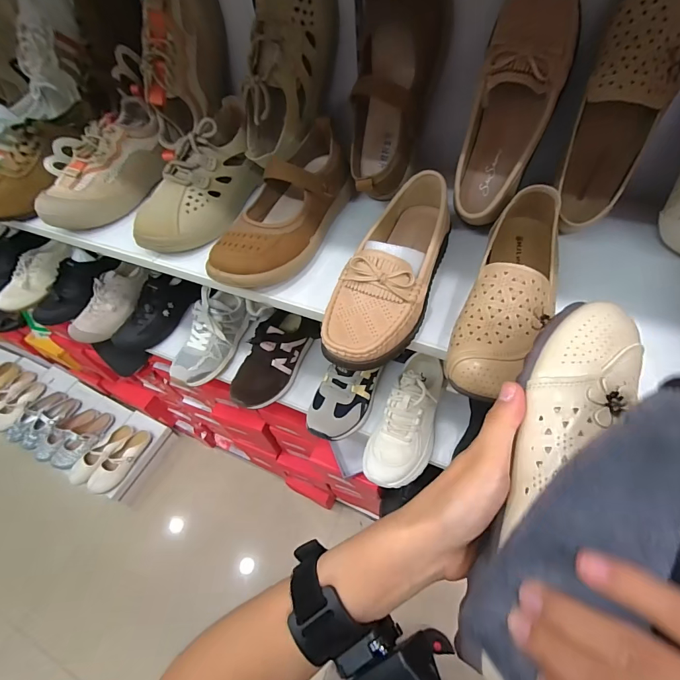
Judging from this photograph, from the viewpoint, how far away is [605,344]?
0.711 ft

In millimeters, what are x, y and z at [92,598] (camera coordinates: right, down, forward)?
(-891, 931, 1328)

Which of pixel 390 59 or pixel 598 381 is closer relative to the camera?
pixel 598 381

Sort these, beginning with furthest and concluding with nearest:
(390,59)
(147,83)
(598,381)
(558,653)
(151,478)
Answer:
(151,478) → (147,83) → (390,59) → (598,381) → (558,653)

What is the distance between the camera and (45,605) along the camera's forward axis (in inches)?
48.26

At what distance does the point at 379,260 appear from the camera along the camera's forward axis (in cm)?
34.6

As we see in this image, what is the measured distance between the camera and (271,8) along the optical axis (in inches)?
16.50

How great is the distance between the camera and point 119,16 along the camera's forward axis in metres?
0.52

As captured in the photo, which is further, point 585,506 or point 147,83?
point 147,83

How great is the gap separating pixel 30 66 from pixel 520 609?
0.86 m

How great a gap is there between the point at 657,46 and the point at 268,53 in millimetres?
384

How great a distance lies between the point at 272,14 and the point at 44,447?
1.52m

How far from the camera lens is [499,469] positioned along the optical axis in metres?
0.20

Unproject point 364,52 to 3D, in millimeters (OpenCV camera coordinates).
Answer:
(30, -345, 443)

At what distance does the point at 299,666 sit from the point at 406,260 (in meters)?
0.32

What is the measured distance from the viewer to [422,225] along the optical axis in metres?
0.43

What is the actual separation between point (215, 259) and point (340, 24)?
336mm

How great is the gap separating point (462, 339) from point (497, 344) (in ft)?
0.09

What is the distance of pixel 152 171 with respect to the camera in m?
0.54

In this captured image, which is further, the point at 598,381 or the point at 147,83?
the point at 147,83

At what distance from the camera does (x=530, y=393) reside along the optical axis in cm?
21.7

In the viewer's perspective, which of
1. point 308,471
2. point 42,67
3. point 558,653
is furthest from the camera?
point 308,471

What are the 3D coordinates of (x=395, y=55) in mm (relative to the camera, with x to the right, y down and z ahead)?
(63, -323, 418)
